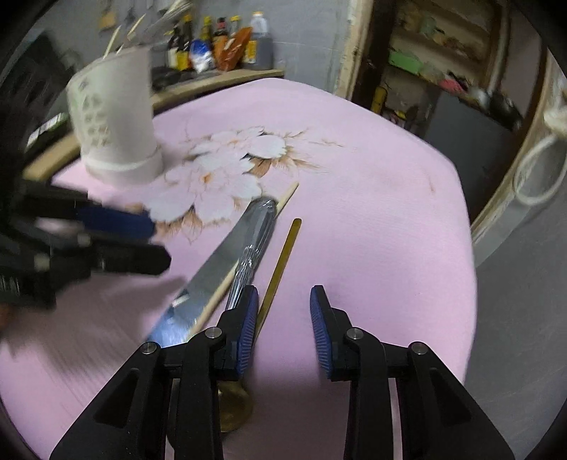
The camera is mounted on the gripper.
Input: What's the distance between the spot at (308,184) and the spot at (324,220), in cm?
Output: 4.6 cm
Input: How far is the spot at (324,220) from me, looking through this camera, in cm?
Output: 16.4 cm
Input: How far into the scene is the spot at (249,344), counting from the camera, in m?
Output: 0.086 m
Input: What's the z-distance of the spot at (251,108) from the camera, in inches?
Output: 11.8 in
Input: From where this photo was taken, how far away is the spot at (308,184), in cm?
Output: 19.2 cm
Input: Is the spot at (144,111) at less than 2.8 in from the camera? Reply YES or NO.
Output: NO
